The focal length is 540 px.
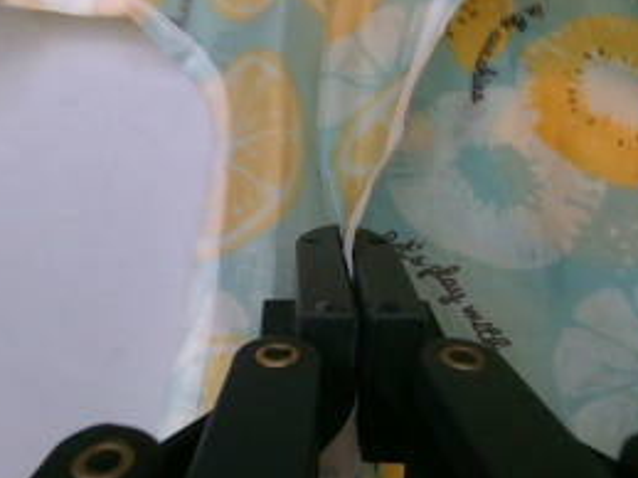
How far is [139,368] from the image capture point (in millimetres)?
114

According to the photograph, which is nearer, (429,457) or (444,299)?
(429,457)

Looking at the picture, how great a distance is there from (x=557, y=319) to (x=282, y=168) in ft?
0.182

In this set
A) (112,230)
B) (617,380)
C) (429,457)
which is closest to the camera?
(429,457)

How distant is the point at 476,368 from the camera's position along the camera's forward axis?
0.066 m

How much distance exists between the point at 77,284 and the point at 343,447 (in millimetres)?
76

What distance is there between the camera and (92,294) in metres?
0.121

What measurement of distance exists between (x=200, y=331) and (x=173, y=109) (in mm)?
65

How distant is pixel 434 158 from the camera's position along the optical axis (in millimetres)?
106

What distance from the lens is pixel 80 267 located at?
0.405ft

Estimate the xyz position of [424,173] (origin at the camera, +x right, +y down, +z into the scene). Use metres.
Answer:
(0.020, -0.013, 0.105)

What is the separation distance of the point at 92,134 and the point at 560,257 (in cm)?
11.3

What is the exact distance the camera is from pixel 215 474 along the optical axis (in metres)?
0.052

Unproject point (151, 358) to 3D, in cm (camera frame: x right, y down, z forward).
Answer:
(-3.6, 2.6, 11.4)

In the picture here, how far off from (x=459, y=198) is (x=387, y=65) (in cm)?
3.1

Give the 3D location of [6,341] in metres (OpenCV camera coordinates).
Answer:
(-0.072, 0.023, 0.118)

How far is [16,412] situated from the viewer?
0.369 feet

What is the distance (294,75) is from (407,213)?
3.9 cm

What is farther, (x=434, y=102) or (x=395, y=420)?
(x=434, y=102)

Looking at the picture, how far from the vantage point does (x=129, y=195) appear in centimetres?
12.9

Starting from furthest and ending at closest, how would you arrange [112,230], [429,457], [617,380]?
[112,230] > [617,380] > [429,457]

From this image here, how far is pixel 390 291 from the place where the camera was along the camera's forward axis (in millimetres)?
79

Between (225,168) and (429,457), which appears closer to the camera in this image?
(429,457)
